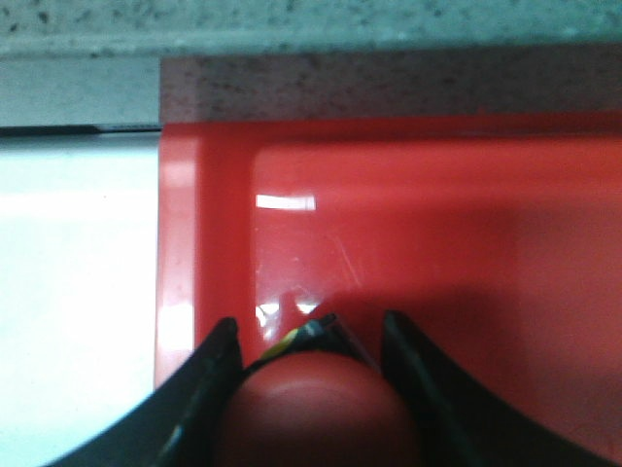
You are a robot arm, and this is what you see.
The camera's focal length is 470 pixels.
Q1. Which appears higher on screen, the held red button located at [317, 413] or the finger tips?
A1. The finger tips

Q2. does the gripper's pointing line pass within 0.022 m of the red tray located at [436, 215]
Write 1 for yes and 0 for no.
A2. 0

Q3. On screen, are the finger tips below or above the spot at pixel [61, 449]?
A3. Above

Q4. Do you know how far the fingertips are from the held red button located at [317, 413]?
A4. Approx. 0.033 m

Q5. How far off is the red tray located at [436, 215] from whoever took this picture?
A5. Approx. 0.166 m

